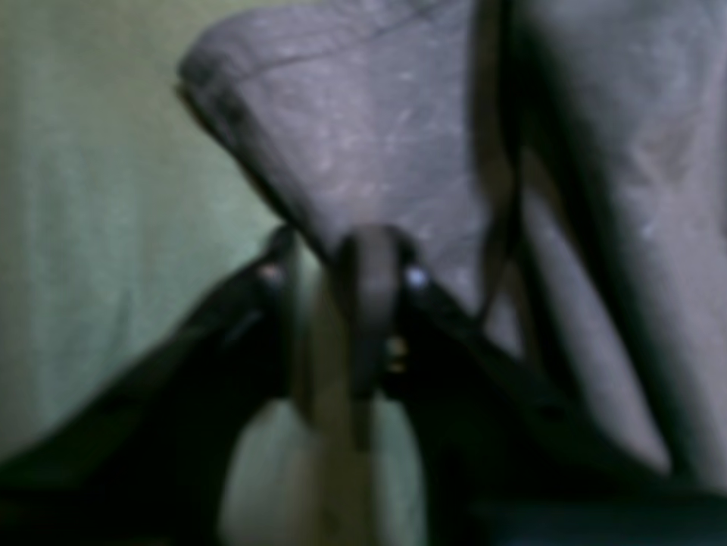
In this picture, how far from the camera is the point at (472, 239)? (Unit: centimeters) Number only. 12.2
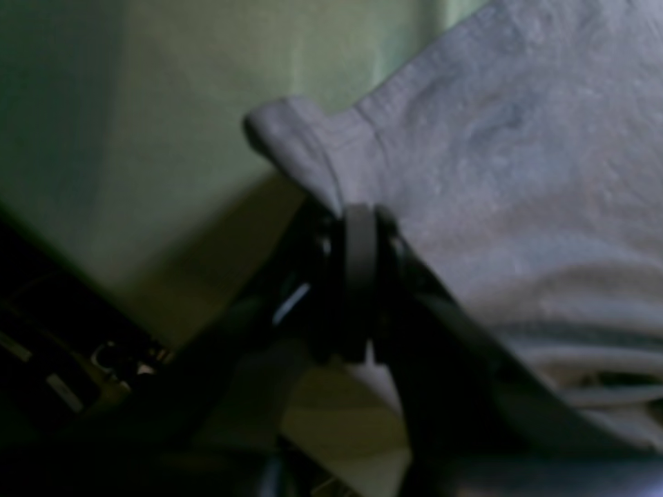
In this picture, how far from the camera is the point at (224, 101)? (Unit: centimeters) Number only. 18.7
